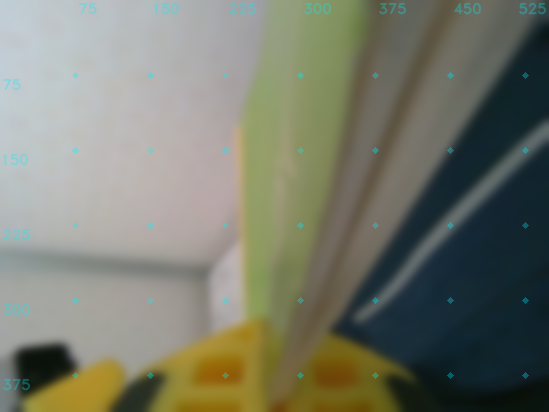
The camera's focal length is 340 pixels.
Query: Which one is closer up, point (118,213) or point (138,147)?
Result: point (138,147)
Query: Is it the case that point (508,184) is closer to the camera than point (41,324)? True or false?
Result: true
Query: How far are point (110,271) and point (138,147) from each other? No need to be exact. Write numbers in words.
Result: forty-one centimetres
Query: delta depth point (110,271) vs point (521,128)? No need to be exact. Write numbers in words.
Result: fifty-seven centimetres
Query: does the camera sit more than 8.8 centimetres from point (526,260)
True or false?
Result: true
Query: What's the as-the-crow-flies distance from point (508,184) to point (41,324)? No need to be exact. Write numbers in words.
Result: eighty-three centimetres
